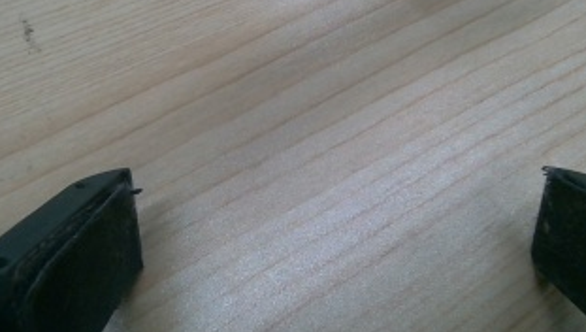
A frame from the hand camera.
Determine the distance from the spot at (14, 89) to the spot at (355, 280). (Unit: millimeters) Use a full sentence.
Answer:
The direct distance between the spot at (14, 89) and the spot at (355, 280) works out to 109 millimeters.
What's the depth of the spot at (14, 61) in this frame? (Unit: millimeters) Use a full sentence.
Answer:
From the lens, the spot at (14, 61) is about 122 millimeters away.
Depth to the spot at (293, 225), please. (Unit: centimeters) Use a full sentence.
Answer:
In camera coordinates, the spot at (293, 225) has a depth of 9.9 centimeters.
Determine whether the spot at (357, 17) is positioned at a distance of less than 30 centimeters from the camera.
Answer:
Yes.
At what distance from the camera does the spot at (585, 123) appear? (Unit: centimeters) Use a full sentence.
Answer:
The estimated depth of the spot at (585, 123) from the camera is 11.0 centimeters.
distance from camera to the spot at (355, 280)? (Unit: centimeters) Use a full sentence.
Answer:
The z-distance from the camera to the spot at (355, 280) is 9.3 centimeters.
